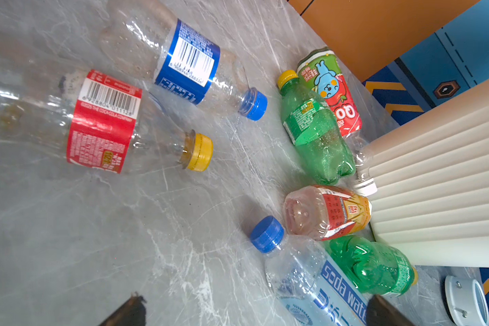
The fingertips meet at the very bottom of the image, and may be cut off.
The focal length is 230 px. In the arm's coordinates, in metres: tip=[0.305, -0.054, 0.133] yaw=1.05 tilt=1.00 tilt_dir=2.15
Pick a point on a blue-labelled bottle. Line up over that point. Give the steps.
Blue-labelled bottle: pixel (311, 286)
Going straight down, the gripper lands at: (166, 295)
Gap right in the image ≈ 0.108 m
Gap up in the image ≈ 0.004 m
Image right, in the arm's axes = (cos(yaw), sin(yaw)) = (cos(1.05), sin(1.05)) = (0.498, 0.867)
Image up, in the arm's axes = (-sin(yaw), cos(yaw)) = (-0.867, 0.498)
Move = gap right × image right + gap up × image up = 0.108 × (0.498, 0.867) + 0.004 × (-0.867, 0.498) = (0.050, 0.096) m
Target = tip + move = (0.305, -0.054) + (0.050, 0.096) = (0.355, 0.042) m
Length of the move = √(0.050² + 0.096²) = 0.108 m
Lined up already (within 0.02 m)? 0.108 ≥ 0.02, so no
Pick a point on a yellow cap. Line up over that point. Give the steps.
Yellow cap: pixel (202, 155)
Going straight down, the gripper lands at: (166, 295)
Gap right in the image ≈ 0.001 m
Gap up in the image ≈ 0.100 m
Image right, in the arm's axes = (cos(yaw), sin(yaw)) = (cos(1.05), sin(1.05)) = (0.498, 0.867)
Image up, in the arm's axes = (-sin(yaw), cos(yaw)) = (-0.867, 0.498)
Move = gap right × image right + gap up × image up = 0.001 × (0.498, 0.867) + 0.100 × (-0.867, 0.498) = (-0.086, 0.051) m
Target = tip + move = (0.305, -0.054) + (-0.086, 0.051) = (0.219, -0.003) m
Length of the move = √((-0.086)² + 0.051²) = 0.100 m
Lined up already (within 0.02 m)? 0.100 ≥ 0.02, so no
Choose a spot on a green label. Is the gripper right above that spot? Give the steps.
Green label: pixel (297, 122)
Going straight down, the gripper lands at: (166, 295)
Gap right in the image ≈ 0.127 m
Gap up in the image ≈ 0.184 m
Image right, in the arm's axes = (cos(yaw), sin(yaw)) = (cos(1.05), sin(1.05)) = (0.498, 0.867)
Image up, in the arm's axes = (-sin(yaw), cos(yaw)) = (-0.867, 0.498)
Move = gap right × image right + gap up × image up = 0.127 × (0.498, 0.867) + 0.184 × (-0.867, 0.498) = (-0.096, 0.202) m
Target = tip + move = (0.305, -0.054) + (-0.096, 0.202) = (0.209, 0.148) m
Length of the move = √((-0.096)² + 0.202²) = 0.224 m
Lined up (within 0.02 m)? 0.224 ≥ 0.02, so no
